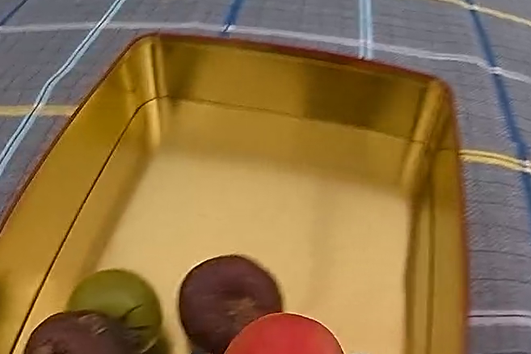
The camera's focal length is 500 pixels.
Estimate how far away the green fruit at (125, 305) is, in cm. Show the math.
Physical size ~ 3.5 cm
Opposite edges: (81, 281), (161, 325)
Apparent size = sqrt((161 - 81)**2 + (325 - 281)**2) = 91 px
Distance = focal length * physical size / apparent size = 500 * 3.5 / 91 = 19.2 cm
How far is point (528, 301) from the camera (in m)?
0.223
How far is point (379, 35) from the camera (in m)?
0.356
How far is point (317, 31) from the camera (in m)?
0.353
